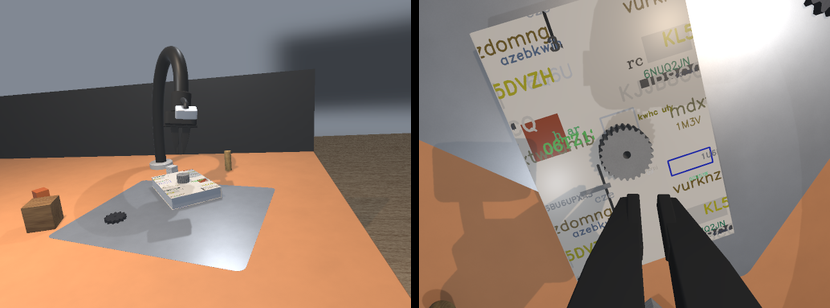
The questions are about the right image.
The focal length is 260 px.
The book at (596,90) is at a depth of 0.18 m.
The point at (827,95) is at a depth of 0.23 m.
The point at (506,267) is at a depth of 0.24 m.
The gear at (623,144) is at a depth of 0.17 m.
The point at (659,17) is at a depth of 0.17 m.
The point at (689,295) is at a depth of 0.07 m.
